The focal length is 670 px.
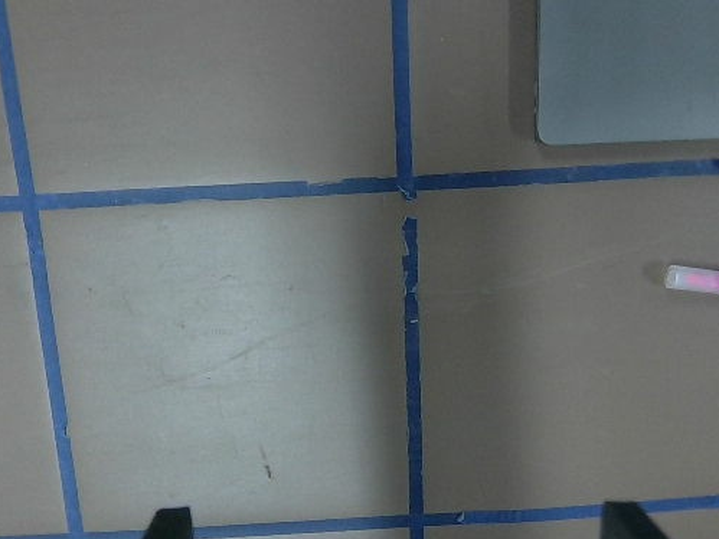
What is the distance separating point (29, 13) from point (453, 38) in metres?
0.26

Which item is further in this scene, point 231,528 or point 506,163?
point 231,528

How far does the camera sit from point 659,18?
1.336ft

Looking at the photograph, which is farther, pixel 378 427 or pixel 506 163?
pixel 378 427

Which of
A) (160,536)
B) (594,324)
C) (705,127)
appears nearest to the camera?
(160,536)

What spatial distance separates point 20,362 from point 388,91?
300mm

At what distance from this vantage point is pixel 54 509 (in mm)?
465

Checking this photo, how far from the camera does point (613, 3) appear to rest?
404 mm

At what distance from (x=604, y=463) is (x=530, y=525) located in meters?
0.07

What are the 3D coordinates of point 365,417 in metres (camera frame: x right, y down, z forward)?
(0.004, 0.102, 0.461)

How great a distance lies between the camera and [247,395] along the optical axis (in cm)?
45.4

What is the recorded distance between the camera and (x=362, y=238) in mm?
435

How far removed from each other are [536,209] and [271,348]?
197mm

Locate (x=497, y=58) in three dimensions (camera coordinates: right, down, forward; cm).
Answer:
(8.5, -13.0, 41.6)

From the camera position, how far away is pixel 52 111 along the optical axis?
0.41m

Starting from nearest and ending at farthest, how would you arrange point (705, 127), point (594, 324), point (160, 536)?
point (160, 536) → point (705, 127) → point (594, 324)

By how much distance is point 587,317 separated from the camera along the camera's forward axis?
453mm

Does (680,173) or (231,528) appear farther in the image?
(231,528)

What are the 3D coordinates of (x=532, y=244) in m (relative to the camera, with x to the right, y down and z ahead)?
(0.113, -0.016, 0.441)

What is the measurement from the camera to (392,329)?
1.472 feet

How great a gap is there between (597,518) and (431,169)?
0.28 m

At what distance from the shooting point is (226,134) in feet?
1.37

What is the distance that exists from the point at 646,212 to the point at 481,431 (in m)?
0.18
